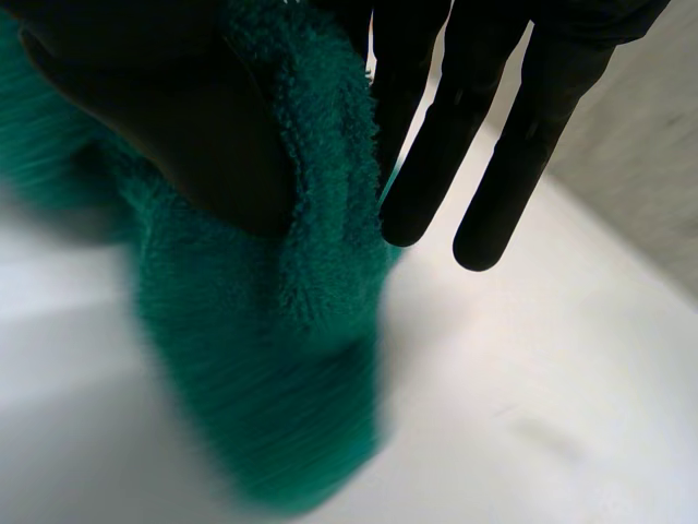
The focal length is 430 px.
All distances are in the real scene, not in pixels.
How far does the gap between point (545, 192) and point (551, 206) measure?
0.190 feet

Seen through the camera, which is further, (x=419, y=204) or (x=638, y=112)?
(x=638, y=112)

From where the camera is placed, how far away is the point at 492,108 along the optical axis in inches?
27.21

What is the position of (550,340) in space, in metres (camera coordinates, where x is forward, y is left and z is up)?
(0.261, -0.125, -0.050)

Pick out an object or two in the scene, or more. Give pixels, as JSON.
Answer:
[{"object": "towel", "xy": [262, 361]}, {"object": "table", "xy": [524, 415]}]

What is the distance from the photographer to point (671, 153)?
55.1 centimetres

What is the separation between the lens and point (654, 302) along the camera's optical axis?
17.27 inches

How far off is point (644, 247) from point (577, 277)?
30.7cm

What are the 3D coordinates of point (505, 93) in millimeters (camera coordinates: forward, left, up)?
(678, -254, 262)

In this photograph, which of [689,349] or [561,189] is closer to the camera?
[689,349]

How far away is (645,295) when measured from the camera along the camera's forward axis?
1.453 feet

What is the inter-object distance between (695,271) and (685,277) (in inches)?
0.53

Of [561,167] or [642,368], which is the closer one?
[642,368]

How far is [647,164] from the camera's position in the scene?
0.570 meters

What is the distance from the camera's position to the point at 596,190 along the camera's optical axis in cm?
61.4

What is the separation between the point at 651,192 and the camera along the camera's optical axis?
57.0 cm

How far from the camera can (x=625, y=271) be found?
476mm
